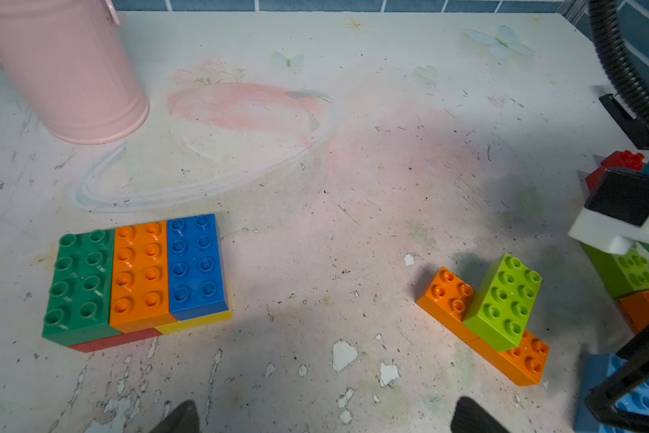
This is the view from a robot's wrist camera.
Suppose a check flags an error unless the pink cup sits right of the gripper from the camera's view. Would the check pass?
Answer: no
Cutting a strip off one side of this photo to lose the finished block at pixel column 498, row 314 but keep the lime brick at pixel column 627, row 275, which side should I cut, right or left?
Answer: left
Held up as a printed transparency and seen from its printed side, which side of the pink cup would the lime brick at pixel column 627, row 275 be on, right or left?
Answer: right
If I rotate the picture 270 degrees clockwise, is the gripper below or above the finished block at pixel column 498, row 314?
Answer: below
Which is nearer to bumping into the bottom border of the picture: the pink cup or the lime brick at pixel column 627, row 275?
Answer: the lime brick
